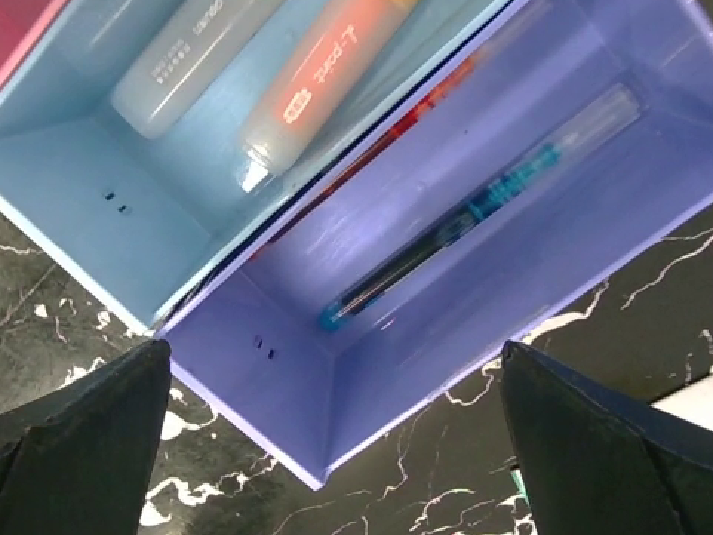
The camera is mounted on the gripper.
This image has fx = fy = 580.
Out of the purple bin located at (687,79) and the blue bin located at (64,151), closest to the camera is the purple bin.
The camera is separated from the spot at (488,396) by 262 millimeters.
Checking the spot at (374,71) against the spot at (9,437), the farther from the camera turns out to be the spot at (374,71).
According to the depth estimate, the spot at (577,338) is 249 millimeters from the camera.
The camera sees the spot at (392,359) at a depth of 214 millimeters.
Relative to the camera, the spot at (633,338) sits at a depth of 247 millimeters.
